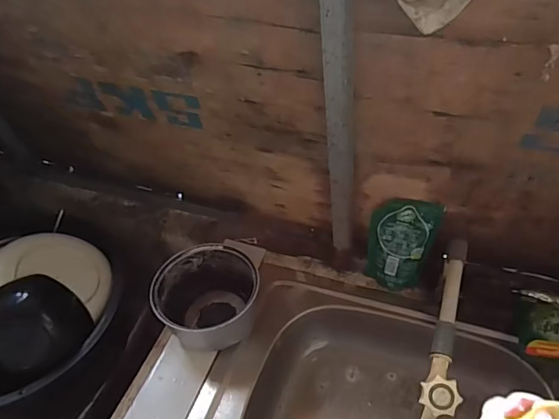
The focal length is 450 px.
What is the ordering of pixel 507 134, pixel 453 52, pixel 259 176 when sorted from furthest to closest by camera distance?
pixel 259 176 → pixel 507 134 → pixel 453 52

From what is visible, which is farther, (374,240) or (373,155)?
(374,240)

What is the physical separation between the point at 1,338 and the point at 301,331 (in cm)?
49.5

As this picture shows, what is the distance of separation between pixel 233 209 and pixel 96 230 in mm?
312

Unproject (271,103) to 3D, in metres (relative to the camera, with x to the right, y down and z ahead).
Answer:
(-0.010, -0.159, 0.701)

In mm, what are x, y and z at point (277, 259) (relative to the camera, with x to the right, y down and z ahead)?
(-2, 101, 918)

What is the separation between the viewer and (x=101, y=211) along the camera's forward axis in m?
1.032

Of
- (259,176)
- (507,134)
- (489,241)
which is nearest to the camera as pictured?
(507,134)

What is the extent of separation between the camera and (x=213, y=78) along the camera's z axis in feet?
2.287

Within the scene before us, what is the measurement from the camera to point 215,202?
99.8cm

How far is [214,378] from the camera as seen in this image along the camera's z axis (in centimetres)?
74.3

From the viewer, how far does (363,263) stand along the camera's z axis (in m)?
0.862

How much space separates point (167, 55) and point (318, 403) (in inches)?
24.84

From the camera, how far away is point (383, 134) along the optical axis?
2.174 ft

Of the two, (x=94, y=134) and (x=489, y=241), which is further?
(x=94, y=134)

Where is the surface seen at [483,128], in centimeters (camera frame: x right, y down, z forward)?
(27.2, -10.7, 59.6)

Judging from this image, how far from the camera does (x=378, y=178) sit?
0.731 meters

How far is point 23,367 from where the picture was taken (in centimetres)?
75.2

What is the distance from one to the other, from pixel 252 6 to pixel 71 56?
38.8 cm

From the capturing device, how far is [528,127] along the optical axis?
22.53 inches

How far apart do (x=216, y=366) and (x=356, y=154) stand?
0.421 meters

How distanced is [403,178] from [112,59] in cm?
50.5
